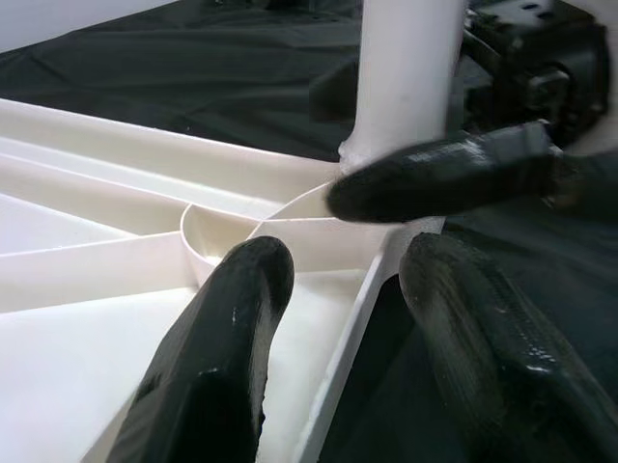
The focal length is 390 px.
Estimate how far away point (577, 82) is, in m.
0.129
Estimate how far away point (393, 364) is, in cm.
13.4
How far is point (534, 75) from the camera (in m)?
0.130
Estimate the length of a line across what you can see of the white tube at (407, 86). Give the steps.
True size ≈ 2.8 cm
Opposite edges: (359, 78), (449, 93)
Size in pixels = √((449 − 359)² + (93 − 78)²) = 91 px
